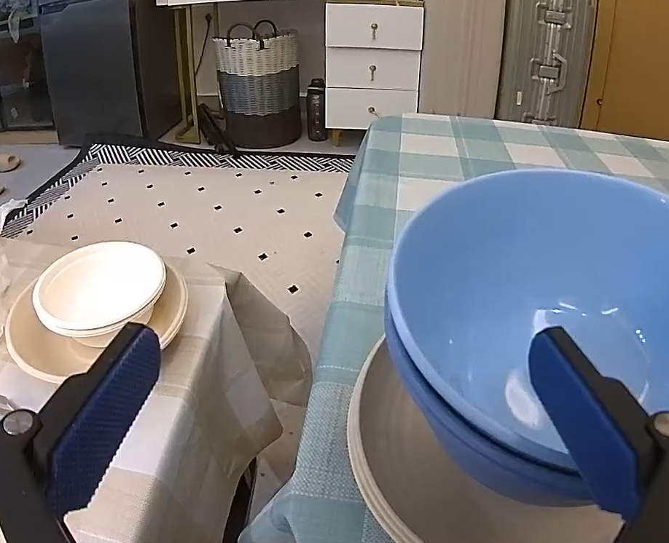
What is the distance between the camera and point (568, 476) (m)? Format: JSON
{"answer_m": 0.11}
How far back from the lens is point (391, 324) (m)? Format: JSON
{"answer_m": 0.17}
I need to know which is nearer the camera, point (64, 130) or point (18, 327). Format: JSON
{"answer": "point (18, 327)"}
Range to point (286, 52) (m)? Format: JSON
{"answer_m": 1.79}
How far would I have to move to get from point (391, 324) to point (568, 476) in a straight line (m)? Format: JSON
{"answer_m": 0.09}
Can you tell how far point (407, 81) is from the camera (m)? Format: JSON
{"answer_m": 1.71}
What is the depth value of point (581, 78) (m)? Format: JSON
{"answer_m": 1.57}
